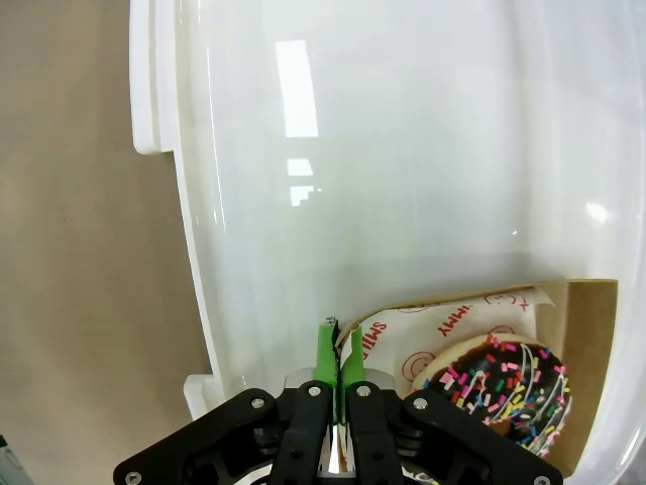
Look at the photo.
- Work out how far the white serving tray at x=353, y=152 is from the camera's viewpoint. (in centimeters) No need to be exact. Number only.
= 14
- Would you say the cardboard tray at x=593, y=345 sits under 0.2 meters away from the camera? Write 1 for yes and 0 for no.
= 1
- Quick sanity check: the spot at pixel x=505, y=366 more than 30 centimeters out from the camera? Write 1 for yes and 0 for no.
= 0
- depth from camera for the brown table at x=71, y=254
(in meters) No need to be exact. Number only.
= 0.16
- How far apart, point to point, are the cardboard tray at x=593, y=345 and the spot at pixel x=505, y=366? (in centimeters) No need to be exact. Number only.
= 5
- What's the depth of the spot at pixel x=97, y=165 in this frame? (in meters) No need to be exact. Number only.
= 0.15
